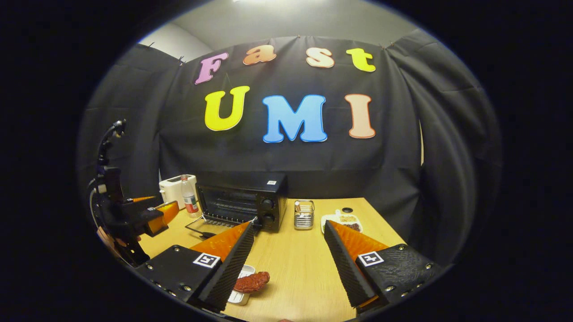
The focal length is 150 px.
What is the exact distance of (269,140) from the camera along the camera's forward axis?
759mm

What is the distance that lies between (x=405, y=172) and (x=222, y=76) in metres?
1.385

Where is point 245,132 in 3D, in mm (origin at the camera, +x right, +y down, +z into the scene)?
(-242, -207, 767)

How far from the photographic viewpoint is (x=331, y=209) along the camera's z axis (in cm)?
61.0

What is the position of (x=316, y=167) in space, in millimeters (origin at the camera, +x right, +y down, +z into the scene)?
(147, 15, 746)

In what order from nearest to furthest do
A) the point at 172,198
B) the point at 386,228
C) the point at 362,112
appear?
the point at 386,228 → the point at 172,198 → the point at 362,112

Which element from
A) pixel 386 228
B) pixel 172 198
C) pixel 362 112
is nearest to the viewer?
pixel 386 228

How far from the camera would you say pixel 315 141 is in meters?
0.731

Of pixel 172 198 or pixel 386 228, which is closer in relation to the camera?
pixel 386 228

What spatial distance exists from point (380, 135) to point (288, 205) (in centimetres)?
67.2

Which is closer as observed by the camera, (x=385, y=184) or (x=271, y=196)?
(x=271, y=196)

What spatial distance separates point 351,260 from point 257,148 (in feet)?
2.477

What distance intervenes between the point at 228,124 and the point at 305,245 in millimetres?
783

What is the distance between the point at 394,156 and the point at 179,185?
3.832 ft

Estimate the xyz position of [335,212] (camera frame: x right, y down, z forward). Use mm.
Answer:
(195, 225, 543)

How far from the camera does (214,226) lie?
0.444 metres

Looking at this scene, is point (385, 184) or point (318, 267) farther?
point (385, 184)

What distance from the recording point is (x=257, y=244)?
38.1 cm

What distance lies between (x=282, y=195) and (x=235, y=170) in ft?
1.334

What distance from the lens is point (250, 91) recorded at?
733 mm

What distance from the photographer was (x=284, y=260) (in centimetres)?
31.4

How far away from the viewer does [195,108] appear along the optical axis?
0.767 metres

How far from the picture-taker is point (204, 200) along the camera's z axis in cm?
49.4
